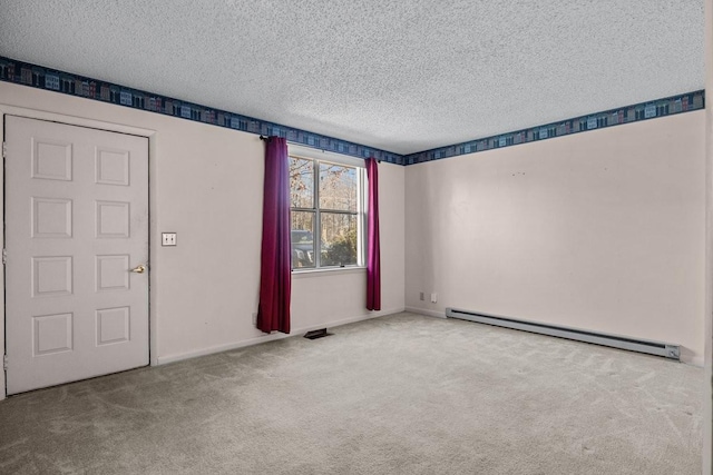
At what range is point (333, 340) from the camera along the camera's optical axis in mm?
4332

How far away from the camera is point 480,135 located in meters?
4.94

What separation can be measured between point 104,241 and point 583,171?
510cm

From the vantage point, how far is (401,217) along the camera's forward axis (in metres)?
6.08

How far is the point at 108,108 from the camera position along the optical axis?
3248 mm

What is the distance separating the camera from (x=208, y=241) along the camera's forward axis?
12.7 ft

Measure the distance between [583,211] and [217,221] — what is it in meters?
4.19

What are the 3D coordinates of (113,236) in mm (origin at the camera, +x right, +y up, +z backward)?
(-2246, 10, -3301)

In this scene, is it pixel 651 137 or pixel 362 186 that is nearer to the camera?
pixel 651 137

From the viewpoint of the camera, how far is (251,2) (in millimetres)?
2143

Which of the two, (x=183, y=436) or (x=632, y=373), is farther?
(x=632, y=373)

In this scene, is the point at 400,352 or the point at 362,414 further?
the point at 400,352

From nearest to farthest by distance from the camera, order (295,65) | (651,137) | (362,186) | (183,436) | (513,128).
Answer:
(183,436), (295,65), (651,137), (513,128), (362,186)

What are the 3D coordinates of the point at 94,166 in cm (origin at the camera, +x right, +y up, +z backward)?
(-234, 64, -319)

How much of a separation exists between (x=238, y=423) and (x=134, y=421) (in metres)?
0.72

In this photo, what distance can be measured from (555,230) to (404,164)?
8.61 feet

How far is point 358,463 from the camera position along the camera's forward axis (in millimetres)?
1974

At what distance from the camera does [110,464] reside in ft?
6.45

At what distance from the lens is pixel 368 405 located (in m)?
2.66

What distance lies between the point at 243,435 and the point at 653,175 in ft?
14.7

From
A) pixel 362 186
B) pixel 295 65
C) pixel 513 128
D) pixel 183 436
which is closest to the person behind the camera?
pixel 183 436

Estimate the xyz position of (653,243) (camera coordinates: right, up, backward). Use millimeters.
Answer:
(3096, -58, -3730)

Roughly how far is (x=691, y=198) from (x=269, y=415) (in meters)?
4.33
